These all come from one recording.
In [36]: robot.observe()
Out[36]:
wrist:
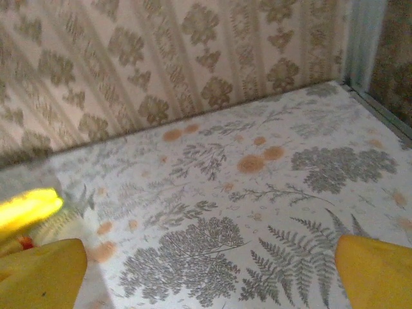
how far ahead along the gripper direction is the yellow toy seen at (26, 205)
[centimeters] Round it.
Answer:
Roughly 23 cm ahead of the tips.
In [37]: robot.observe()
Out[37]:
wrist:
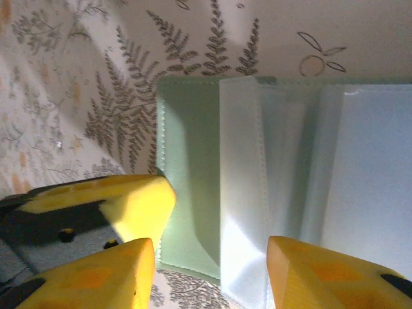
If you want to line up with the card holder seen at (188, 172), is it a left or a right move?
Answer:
The card holder seen at (188, 172)? left.
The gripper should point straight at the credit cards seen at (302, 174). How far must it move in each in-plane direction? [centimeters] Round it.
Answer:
The offset is 4 cm to the right and 2 cm up.
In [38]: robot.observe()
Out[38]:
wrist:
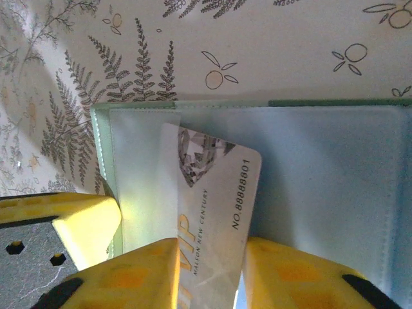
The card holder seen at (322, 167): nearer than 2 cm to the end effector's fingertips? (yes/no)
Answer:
no
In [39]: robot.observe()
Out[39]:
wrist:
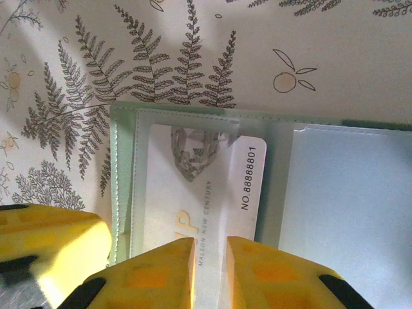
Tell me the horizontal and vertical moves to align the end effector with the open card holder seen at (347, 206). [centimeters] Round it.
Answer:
The move is 5 cm to the right and 2 cm up.
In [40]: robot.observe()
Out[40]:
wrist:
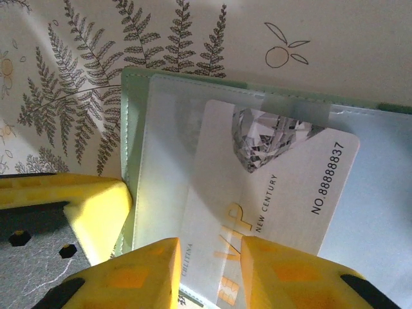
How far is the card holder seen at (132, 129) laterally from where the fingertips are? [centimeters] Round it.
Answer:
Roughly 4 cm to the left for the card holder seen at (132, 129).
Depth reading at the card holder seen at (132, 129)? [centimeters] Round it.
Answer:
It's roughly 12 cm from the lens.
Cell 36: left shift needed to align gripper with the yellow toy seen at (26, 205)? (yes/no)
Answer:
yes
